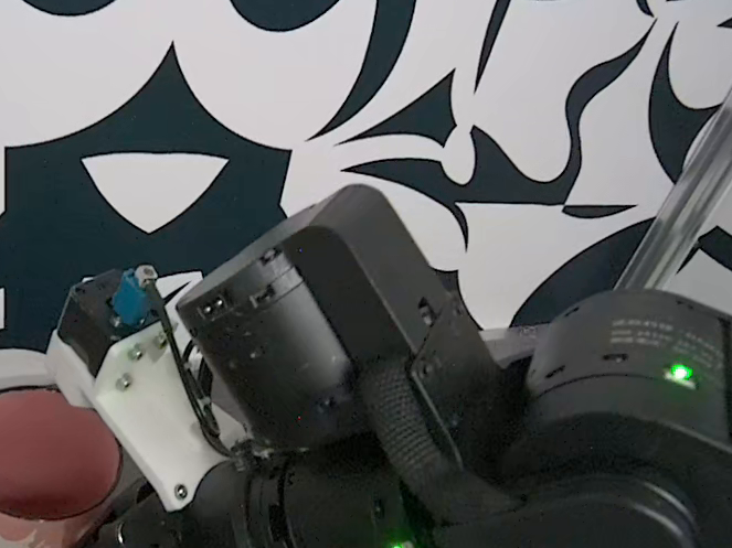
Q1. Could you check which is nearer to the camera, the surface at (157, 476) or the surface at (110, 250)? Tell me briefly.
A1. Pretty sure it's the surface at (157, 476).

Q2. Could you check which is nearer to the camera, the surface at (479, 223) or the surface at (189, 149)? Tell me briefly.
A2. Pretty sure it's the surface at (189, 149).

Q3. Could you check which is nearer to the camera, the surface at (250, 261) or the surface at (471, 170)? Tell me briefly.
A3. Pretty sure it's the surface at (250, 261).

